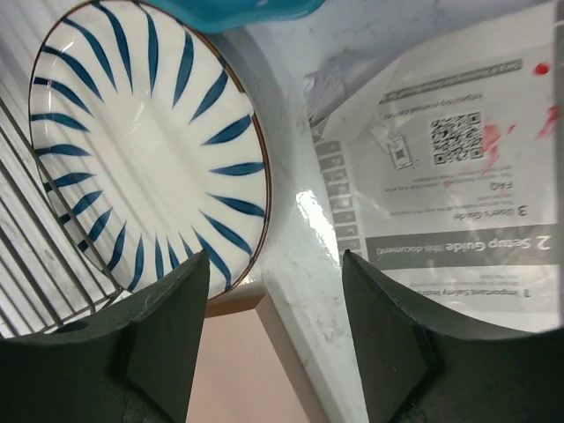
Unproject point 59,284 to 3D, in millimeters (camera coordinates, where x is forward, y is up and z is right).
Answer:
(345, -73, -223)

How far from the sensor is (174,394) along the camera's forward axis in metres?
0.098

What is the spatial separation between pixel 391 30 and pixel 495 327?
0.450 ft

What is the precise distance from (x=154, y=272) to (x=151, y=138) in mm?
105

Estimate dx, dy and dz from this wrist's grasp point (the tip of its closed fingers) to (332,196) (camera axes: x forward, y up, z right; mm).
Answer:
(28, 29, 29)

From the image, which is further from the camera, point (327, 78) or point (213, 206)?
point (213, 206)

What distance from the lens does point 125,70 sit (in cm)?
21.7

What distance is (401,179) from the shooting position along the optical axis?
162 mm

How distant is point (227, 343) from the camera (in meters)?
0.245

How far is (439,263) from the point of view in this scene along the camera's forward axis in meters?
0.170

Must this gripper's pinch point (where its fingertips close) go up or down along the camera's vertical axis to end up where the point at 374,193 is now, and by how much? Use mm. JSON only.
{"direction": "up", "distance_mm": 30}

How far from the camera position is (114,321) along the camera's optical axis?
3.05 inches

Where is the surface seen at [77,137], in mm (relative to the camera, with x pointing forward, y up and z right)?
(257, 57, -153)

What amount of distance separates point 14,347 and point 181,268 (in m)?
0.081

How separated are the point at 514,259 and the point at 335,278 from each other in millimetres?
94

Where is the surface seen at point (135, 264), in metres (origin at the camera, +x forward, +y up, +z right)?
(0.274, -0.042, -0.116)

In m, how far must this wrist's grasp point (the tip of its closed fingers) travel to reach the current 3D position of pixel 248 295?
0.105

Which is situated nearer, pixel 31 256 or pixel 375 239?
pixel 375 239

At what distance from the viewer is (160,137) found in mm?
230

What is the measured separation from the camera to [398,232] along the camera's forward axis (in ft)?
0.564

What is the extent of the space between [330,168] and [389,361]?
102mm

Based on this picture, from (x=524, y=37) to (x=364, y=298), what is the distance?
114 millimetres

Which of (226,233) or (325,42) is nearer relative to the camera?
(325,42)

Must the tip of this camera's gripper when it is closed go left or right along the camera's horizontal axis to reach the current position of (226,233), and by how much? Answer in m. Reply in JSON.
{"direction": "left", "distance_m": 0.033}

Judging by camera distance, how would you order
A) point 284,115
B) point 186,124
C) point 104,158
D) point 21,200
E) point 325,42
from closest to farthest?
point 325,42
point 284,115
point 186,124
point 104,158
point 21,200

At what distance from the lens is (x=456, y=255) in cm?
16.6

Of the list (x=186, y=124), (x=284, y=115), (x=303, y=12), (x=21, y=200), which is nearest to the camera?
(x=303, y=12)
